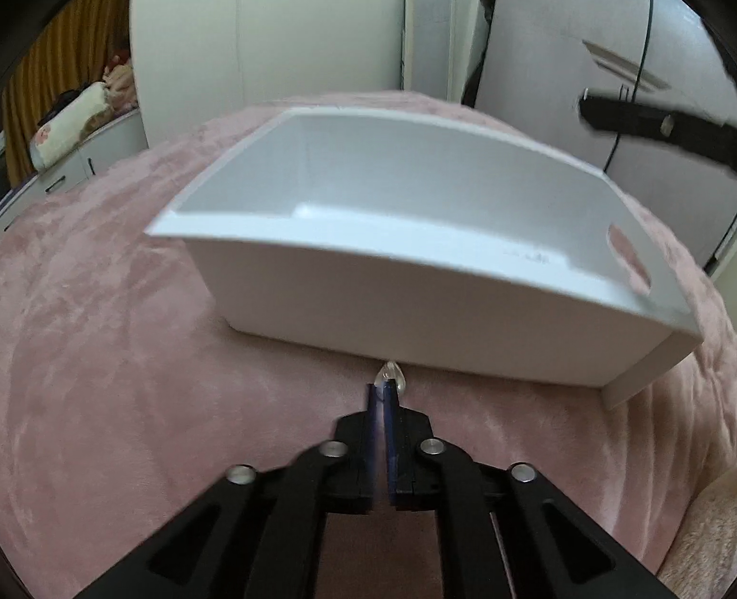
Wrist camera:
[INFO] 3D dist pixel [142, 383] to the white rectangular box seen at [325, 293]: 141mm
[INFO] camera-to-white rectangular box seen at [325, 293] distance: 128mm
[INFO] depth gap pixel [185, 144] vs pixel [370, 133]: 175mm
